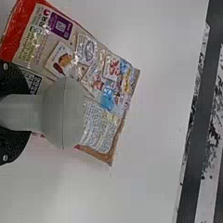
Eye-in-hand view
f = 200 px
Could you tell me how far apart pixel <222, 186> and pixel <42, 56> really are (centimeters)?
The distance is about 277.4 centimeters.

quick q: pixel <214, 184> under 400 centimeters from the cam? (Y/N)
Y

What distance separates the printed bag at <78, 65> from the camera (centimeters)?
Maybe 25.5 centimeters.

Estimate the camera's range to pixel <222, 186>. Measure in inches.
Close to 96.6 inches.

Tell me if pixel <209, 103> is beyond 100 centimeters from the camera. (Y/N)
Y

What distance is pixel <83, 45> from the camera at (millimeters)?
Roughly 260 millimeters.

